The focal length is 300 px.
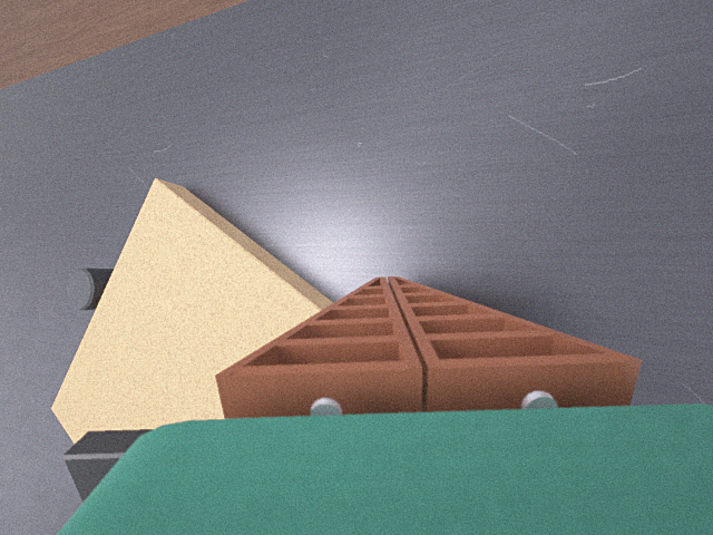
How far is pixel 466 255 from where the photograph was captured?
0.455 ft

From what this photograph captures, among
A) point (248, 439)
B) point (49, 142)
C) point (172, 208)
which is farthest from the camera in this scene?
point (49, 142)

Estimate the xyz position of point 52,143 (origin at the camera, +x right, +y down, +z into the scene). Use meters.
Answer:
(-0.267, -0.109, 0.264)

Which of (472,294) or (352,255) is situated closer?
(472,294)

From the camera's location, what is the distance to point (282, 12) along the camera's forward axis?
18.0cm

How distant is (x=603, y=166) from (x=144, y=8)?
7.363ft

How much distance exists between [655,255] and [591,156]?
0.046m

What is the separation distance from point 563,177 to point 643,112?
0.035 m

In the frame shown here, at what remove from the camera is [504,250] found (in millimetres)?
133

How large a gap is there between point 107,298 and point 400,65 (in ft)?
0.751

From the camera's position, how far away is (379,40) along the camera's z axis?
0.157 m

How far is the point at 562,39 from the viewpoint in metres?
0.127

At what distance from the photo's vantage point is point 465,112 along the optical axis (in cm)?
14.1

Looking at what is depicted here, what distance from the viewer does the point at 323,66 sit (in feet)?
0.553

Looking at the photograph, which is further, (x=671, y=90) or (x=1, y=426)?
(x=1, y=426)

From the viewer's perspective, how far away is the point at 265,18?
0.184m

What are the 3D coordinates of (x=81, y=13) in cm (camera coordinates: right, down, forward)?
(-158.2, -146.0, 172.6)
